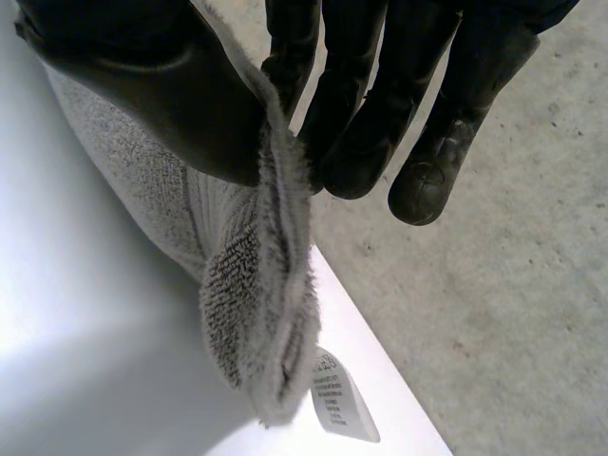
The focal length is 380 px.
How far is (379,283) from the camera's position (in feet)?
2.034

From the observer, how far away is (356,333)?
0.596 metres

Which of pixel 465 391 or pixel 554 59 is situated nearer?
pixel 554 59

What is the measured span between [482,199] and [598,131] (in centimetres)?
15.7

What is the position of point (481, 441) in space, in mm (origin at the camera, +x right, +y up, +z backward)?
(273, -328, -561)

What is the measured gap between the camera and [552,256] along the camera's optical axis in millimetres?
503

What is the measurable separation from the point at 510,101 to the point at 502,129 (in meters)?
0.039

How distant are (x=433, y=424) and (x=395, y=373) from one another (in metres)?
0.097

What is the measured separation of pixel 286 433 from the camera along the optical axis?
17.03 inches

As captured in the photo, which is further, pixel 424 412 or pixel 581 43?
pixel 424 412

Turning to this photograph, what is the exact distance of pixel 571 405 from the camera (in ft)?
1.653

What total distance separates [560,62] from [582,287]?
0.297 meters

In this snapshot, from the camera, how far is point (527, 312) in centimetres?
52.1

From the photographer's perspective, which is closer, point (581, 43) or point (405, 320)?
point (581, 43)

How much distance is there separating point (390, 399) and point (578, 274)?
31.5 cm

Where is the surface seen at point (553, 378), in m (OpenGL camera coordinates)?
(0.349, -0.212, -0.512)

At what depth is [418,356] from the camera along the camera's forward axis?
23.54 inches

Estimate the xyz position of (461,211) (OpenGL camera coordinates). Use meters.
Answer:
(0.238, 0.020, -0.554)

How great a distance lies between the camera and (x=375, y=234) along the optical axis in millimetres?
618

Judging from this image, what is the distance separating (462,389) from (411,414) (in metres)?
0.087

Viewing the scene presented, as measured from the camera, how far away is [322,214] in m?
0.662
